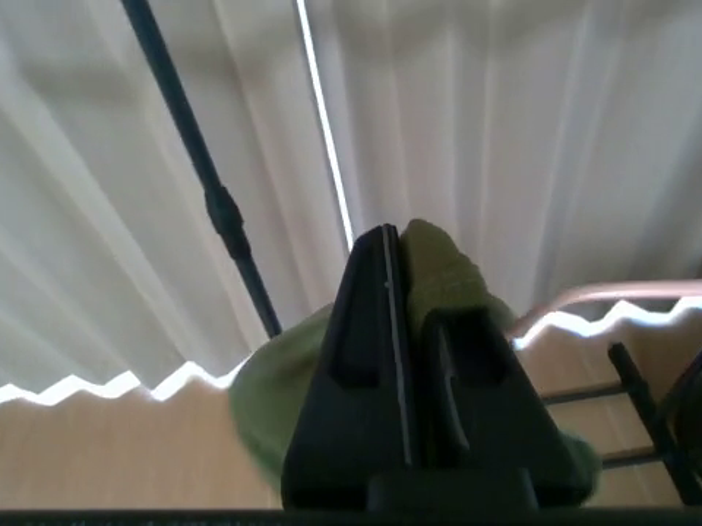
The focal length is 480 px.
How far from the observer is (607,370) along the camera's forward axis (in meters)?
1.207

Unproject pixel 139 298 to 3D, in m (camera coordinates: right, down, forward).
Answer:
(-0.425, 0.072, 0.967)

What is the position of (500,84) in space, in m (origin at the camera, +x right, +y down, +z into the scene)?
(0.206, -0.246, 0.647)

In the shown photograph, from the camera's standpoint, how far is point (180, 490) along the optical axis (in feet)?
3.875

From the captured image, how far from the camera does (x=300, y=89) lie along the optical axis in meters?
0.653

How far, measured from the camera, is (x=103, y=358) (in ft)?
3.680

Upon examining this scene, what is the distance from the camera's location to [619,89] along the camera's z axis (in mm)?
669

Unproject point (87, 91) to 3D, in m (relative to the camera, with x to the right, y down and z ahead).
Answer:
(-0.346, -0.226, 0.630)

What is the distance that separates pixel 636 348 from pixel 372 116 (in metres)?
0.969

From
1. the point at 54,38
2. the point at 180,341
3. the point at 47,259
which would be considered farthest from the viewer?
the point at 180,341

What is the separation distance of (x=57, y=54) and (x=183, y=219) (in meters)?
0.293

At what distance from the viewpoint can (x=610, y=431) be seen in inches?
43.82

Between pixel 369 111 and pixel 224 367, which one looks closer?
pixel 369 111

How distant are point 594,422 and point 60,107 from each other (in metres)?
1.251

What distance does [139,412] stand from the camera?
4.368ft

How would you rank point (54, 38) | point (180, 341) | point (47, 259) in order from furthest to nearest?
1. point (180, 341)
2. point (47, 259)
3. point (54, 38)

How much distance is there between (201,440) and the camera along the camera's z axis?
1.256 meters

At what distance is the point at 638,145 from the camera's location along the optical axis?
0.741 metres

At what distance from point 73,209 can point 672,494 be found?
4.310ft

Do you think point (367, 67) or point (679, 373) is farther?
point (679, 373)

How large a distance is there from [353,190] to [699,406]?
845 millimetres

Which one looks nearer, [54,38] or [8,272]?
[54,38]

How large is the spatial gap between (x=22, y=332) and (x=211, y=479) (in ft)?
1.815
